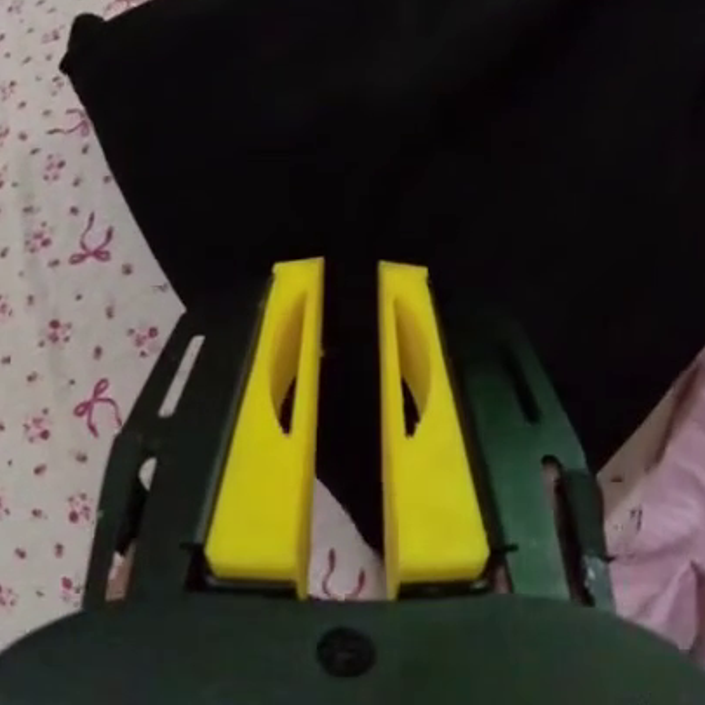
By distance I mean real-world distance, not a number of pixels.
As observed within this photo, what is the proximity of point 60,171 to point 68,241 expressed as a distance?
52 mm

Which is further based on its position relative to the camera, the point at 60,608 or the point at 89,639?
the point at 60,608

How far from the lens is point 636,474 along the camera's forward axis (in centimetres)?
23.6

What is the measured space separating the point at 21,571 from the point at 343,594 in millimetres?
181

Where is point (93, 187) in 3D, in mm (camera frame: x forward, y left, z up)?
(263, 159, 96)

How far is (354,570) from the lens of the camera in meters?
0.234

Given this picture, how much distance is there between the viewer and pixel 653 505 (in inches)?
9.04

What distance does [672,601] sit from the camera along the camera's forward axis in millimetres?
215

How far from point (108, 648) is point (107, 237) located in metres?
0.257

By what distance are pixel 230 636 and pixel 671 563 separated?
260 mm

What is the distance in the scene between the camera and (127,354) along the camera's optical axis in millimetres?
248

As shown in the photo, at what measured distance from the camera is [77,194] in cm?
26.2

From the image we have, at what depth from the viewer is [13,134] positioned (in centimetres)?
26.9

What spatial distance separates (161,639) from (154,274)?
233 mm

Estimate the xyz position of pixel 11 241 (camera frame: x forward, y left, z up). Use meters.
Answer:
(0.257, 0.214, 0.062)

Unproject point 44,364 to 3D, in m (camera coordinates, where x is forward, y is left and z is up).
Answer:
(0.247, 0.173, -0.012)

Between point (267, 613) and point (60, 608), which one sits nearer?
point (267, 613)

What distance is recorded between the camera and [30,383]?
0.245 meters

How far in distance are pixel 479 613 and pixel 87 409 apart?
245mm

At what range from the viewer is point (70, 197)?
0.262 metres
